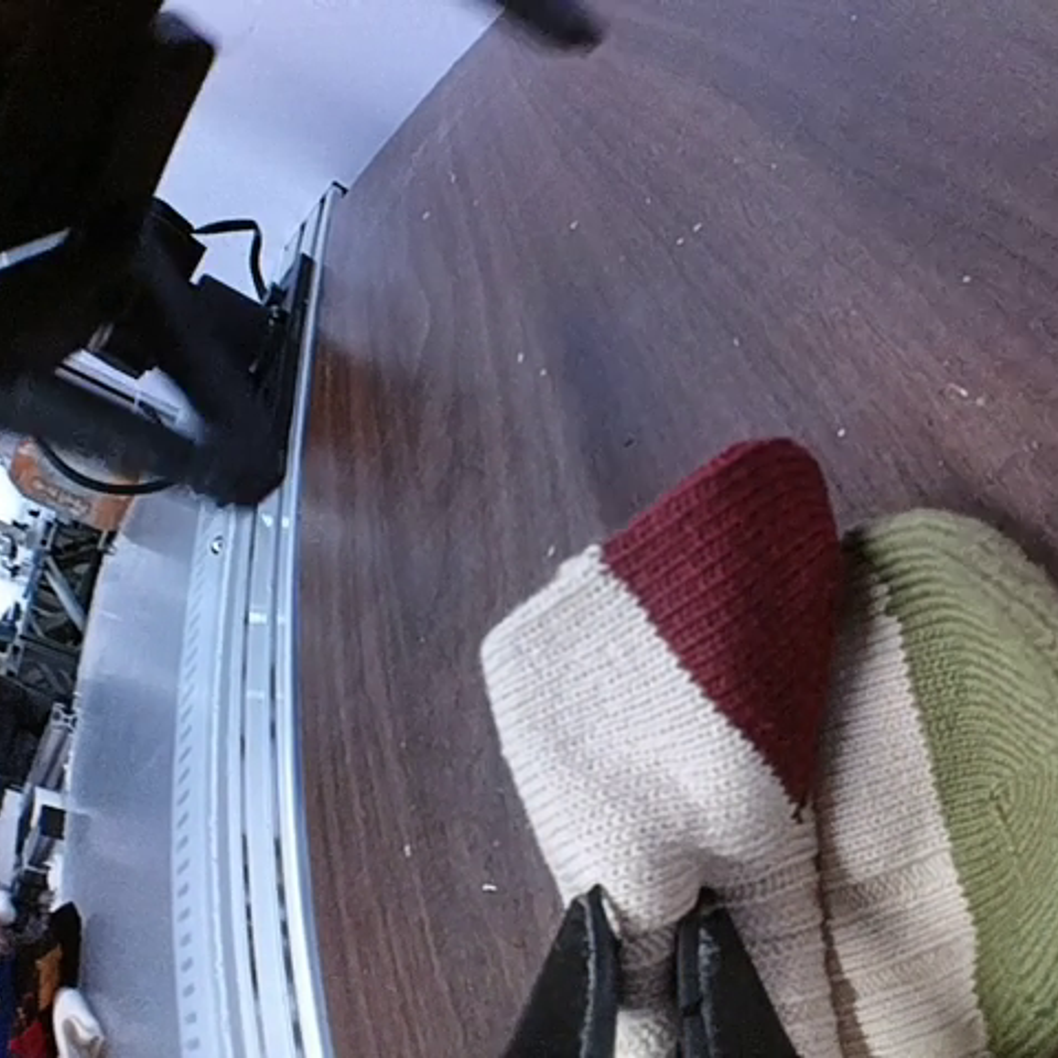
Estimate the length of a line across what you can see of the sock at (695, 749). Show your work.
Physical span ≈ 3.8 cm
Edges: (503, 749), (816, 749)
Span in the image = 816 - 503 = 313 px
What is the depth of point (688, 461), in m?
0.146
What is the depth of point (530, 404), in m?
0.192
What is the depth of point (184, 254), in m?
0.330
